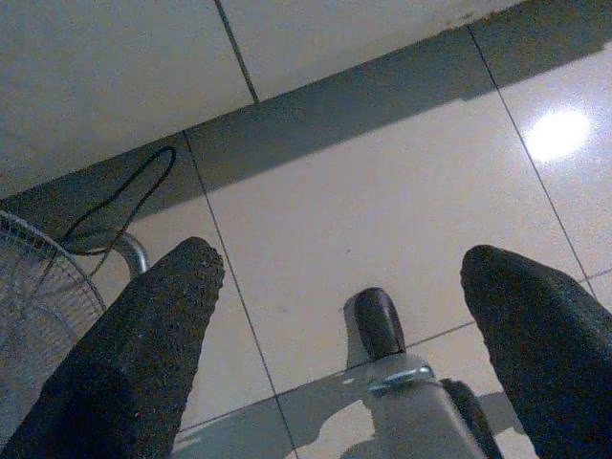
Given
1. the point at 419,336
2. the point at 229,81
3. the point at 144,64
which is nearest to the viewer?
the point at 144,64

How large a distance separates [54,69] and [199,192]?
31.2 cm

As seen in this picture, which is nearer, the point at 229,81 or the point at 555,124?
the point at 229,81

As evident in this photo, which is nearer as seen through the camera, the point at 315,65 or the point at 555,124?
the point at 315,65

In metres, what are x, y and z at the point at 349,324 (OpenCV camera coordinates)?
(0.067, 0.158, 0.640)

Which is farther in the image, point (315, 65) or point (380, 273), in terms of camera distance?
point (380, 273)

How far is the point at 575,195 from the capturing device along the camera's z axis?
65.0 centimetres

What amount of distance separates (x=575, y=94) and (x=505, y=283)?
2.487 feet

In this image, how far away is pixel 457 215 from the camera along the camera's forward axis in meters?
0.65

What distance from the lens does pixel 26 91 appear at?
408mm

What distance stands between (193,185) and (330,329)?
0.34 metres

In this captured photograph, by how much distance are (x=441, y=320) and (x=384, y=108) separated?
1.226 feet

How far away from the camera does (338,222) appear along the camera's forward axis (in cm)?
66.5

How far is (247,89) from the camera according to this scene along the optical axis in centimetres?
56.4

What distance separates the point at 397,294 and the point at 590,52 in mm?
541

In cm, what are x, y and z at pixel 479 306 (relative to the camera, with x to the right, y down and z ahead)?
(4.2, 1.9, 9.6)

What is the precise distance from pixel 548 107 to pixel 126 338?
784mm

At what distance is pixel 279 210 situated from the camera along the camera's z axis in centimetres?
67.4

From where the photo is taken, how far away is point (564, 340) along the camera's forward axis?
0.07 metres

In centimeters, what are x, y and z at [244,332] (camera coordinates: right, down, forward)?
(-10.8, 17.2, 64.4)

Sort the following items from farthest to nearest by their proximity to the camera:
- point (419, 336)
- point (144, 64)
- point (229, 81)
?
point (419, 336) > point (229, 81) > point (144, 64)

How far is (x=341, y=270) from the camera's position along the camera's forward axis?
0.66 m

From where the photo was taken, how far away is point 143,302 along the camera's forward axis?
71 mm
